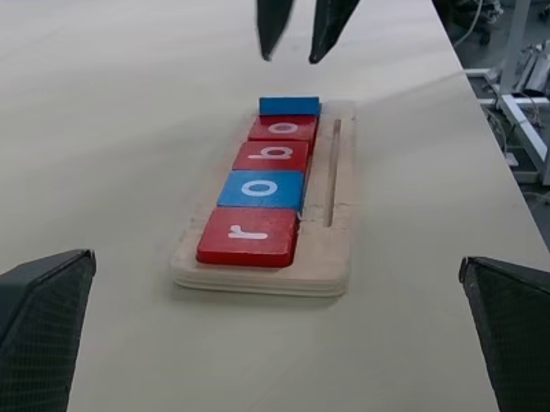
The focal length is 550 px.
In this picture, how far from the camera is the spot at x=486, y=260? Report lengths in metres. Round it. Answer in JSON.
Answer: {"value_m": 0.10}
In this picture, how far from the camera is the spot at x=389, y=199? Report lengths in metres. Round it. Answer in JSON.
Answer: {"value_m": 0.22}
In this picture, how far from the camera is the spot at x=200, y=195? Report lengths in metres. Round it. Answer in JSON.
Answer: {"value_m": 0.23}
